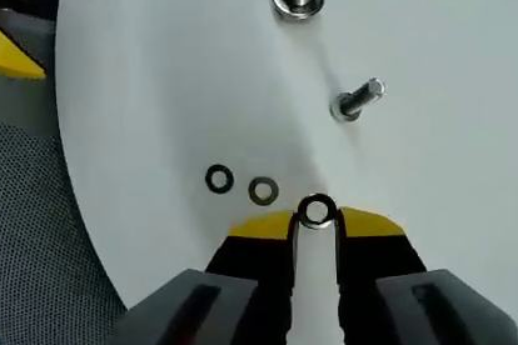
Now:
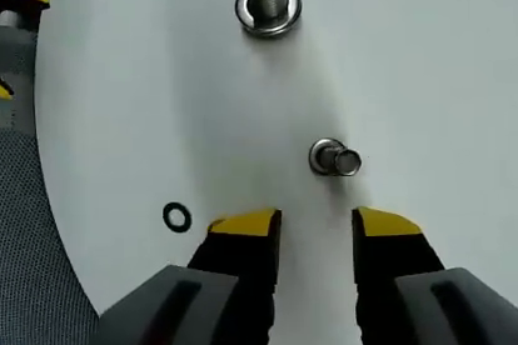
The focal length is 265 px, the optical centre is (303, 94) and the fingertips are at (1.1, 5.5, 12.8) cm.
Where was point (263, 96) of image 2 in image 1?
[293, 69]
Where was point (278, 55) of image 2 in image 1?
[303, 37]
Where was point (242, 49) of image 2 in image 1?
[272, 30]
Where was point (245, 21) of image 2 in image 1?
[281, 6]
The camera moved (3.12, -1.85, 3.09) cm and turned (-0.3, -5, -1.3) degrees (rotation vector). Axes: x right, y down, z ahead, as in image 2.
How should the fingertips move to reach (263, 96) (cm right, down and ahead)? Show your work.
In image 1: (293, 69)
Lens distortion: small
Without the rotation = (293, 69) rotated by (0.3, 5, 1.3) degrees = (317, 68)
Disparity in x = 317 - 263 = 54 px
Pixels from centre = 317 - 303 = 14 px
Depth = (focal length * move right - pixels from centre * move ahead) / disparity = (265 * 3.12 - 14 * 3.09) / 54 = (826.8 - 43.26) / 54 = 783.54 / 54 = 14.5 cm
Right of the camera = (x - centre x) * depth / focal length = (263 - 303) * 14.5 / 265 = -2.2 cm
Down from the camera = (y - centre y) * depth / focal length = (96 - 94) * 14.5 / 265 = 0.1 cm
From the fingertips = (right, down, depth) - fingertips = (-2.2, 0.1, 14.5) - (1.1, 5.5, 12.8) = (-3.3, -5.4, 1.7) cm
If I closed now, would that point be between the fingertips? no
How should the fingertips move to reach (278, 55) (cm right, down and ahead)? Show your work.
In image 1: (303, 37)
Lens distortion: small
Without the rotation = (303, 37) rotated by (0.3, 5, 1.3) degrees = (328, 36)
Disparity in x = 328 - 278 = 50 px
Pixels from centre = 328 - 303 = 25 px
Depth = (focal length * move right - pixels from centre * move ahead) / disparity = (265 * 3.12 - 25 * 3.09) / 50 = (826.8 - 77.25) / 50 = 749.55 / 50 = 15.0 cm
Right of the camera = (x - centre x) * depth / focal length = (278 - 303) * 15.0 / 265 = -1.4 cm
Down from the camera = (y - centre y) * depth / focal length = (55 - 94) * 15.0 / 265 = -2.2 cm
From the fingertips = (right, down, depth) - fingertips = (-1.4, -2.2, 15.0) - (1.1, 5.5, 12.8) = (-2.5, -7.7, 2.2) cm
If I closed now, would that point be between the fingertips? no
